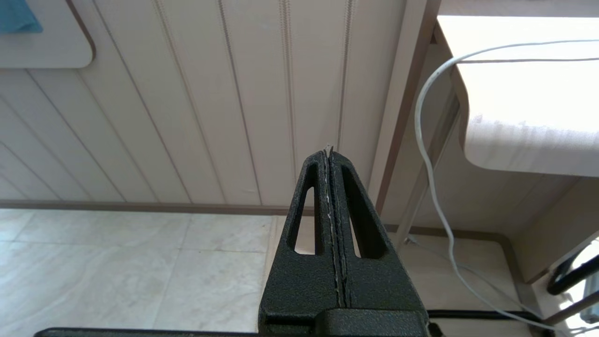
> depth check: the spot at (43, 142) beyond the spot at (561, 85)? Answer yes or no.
yes
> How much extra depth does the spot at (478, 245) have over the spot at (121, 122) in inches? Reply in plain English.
From the viewpoint, the spot at (478, 245) is farther than the spot at (121, 122) by approximately 8 inches.
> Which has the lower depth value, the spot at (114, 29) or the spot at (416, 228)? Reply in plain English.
Of the two, the spot at (114, 29) and the spot at (416, 228), the one nearest the camera is the spot at (114, 29).
